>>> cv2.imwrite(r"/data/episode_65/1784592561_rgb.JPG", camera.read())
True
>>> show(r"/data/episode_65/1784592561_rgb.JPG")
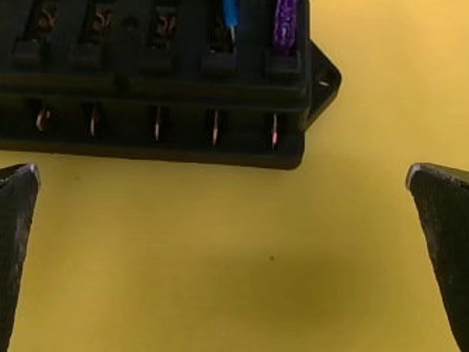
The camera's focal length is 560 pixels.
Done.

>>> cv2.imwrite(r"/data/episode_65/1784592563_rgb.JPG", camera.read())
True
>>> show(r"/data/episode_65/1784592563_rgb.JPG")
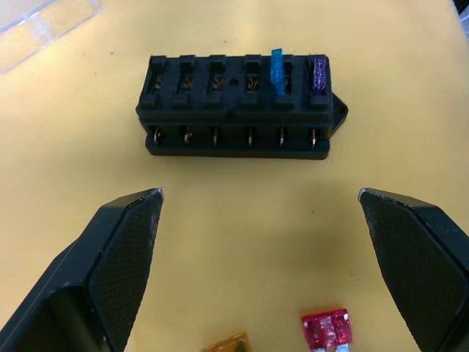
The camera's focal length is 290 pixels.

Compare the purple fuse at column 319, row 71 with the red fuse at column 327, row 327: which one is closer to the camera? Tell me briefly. That would be the red fuse.
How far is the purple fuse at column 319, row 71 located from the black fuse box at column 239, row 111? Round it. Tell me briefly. approx 4 cm
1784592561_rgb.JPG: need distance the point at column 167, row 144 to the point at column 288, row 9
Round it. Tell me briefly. 5 cm
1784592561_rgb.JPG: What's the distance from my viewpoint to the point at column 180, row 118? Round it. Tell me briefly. Roughly 14 cm.
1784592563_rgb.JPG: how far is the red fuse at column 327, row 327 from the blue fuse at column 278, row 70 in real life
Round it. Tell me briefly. Estimated: 11 cm.
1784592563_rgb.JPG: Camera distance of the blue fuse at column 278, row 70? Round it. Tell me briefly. 13 cm from the camera.
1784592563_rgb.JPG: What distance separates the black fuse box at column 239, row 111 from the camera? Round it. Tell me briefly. It's about 13 cm away.
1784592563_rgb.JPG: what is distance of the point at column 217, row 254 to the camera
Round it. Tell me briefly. Approximately 12 cm.
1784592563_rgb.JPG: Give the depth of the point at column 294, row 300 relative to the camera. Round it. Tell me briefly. The point at column 294, row 300 sits about 11 cm away.
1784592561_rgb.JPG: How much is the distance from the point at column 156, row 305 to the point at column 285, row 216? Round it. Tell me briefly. Just about 4 cm.
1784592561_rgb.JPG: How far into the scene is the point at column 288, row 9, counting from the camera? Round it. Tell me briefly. Looks like 14 cm.
